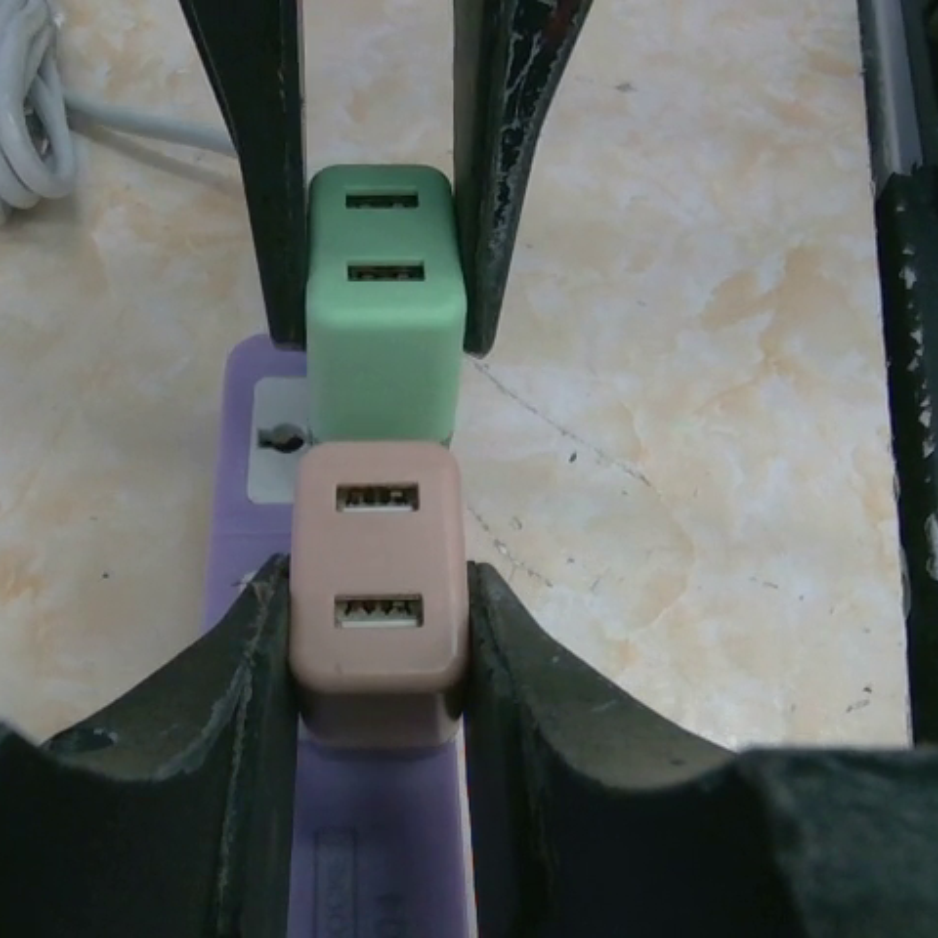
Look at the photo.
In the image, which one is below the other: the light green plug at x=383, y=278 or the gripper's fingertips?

the gripper's fingertips

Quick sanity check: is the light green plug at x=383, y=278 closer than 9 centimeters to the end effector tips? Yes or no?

yes

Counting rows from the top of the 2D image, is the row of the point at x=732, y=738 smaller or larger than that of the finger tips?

larger

